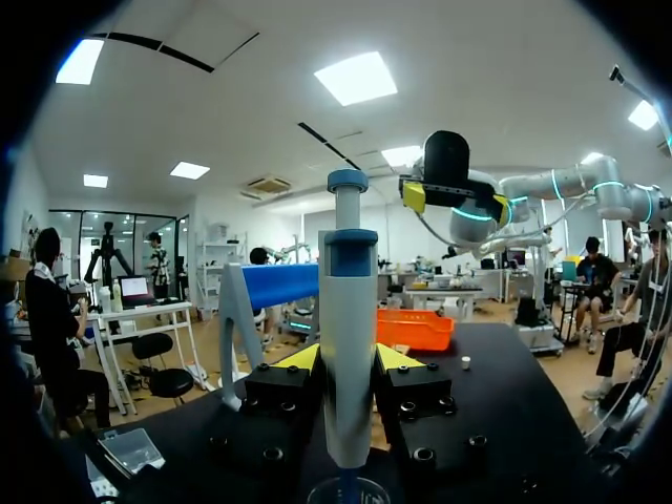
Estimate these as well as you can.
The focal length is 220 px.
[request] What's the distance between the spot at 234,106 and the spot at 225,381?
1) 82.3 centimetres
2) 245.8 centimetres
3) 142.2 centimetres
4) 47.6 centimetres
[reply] 2)
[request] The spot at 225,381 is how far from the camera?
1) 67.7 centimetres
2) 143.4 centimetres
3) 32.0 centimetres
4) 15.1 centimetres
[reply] 3)
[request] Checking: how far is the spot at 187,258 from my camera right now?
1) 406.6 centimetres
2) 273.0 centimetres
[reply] 1)
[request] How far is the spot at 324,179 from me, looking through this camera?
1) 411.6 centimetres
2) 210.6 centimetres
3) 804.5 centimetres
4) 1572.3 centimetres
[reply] 1)
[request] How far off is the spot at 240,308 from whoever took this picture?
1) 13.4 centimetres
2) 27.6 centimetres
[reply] 2)
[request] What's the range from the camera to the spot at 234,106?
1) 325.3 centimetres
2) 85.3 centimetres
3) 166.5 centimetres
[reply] 3)
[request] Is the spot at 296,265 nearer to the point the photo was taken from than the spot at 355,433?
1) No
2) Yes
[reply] 1)
